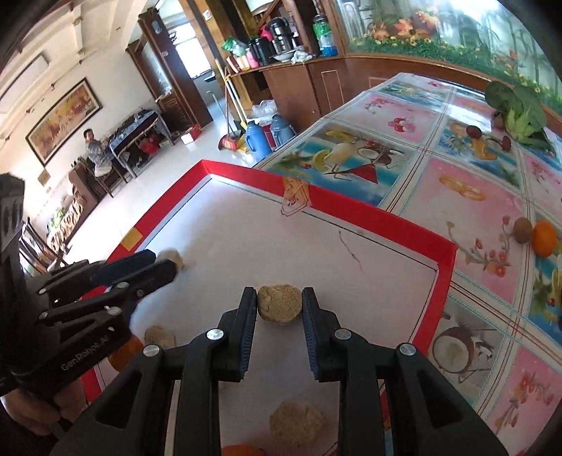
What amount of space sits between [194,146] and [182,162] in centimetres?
39.3

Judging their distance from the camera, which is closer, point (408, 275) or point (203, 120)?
point (408, 275)

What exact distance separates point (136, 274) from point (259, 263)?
8.7 centimetres

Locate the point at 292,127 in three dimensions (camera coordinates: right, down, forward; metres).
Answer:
(0.101, -0.815, 1.452)

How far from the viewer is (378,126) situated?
23.8 cm

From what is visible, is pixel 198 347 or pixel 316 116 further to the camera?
pixel 316 116

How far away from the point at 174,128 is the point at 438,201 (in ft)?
13.912

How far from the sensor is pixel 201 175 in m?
0.237

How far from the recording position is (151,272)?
0.126 meters

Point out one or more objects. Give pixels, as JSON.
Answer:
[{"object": "patterned tablecloth", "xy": [474, 196]}, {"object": "kiwi", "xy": [522, 230]}, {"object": "orange", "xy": [544, 237]}, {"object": "person", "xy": [95, 147]}]

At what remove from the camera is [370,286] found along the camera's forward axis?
0.122 metres

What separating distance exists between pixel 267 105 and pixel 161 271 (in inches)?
70.34

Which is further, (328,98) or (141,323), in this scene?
(328,98)

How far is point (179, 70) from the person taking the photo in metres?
2.244

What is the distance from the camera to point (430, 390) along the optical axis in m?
0.043

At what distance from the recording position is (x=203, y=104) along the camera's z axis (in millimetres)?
2803

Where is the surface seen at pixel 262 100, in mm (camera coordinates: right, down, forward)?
(-145, -1249, 1694)

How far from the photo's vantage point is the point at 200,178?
23.7 cm
